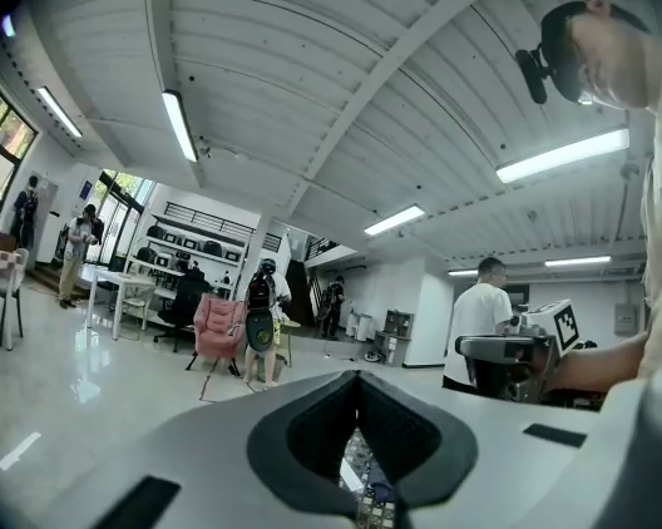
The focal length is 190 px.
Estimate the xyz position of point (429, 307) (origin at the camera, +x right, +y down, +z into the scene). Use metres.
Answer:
(2.454, 1.072, 4.248)

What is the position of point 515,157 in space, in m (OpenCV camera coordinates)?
(1.816, -1.160, 1.263)

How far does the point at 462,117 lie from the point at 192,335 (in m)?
4.67

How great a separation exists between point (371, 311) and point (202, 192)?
17.156 feet

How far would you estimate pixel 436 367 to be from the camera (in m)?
4.17

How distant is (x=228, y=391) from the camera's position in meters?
1.65

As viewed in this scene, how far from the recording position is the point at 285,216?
402.9 cm

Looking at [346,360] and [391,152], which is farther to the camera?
[346,360]

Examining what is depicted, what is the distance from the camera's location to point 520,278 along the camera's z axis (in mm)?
3539

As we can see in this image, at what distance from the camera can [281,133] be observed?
2040mm

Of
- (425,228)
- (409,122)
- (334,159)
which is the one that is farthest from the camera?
(425,228)

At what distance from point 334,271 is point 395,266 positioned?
2181mm

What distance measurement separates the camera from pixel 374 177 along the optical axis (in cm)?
241.2

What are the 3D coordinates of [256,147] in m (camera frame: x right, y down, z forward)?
(-1.034, -1.588, 2.336)

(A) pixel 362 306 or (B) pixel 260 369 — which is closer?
(B) pixel 260 369

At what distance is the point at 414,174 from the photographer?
6.989 feet

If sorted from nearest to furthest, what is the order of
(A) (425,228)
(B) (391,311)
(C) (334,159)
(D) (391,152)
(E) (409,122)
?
(E) (409,122) < (D) (391,152) < (C) (334,159) < (A) (425,228) < (B) (391,311)

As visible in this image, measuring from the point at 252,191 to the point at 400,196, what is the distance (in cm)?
271.6

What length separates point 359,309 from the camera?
5969 mm

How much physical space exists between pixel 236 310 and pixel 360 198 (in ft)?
8.42

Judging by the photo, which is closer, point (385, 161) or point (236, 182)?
point (385, 161)

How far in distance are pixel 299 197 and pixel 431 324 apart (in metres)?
4.23

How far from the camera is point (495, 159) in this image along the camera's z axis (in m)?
1.42
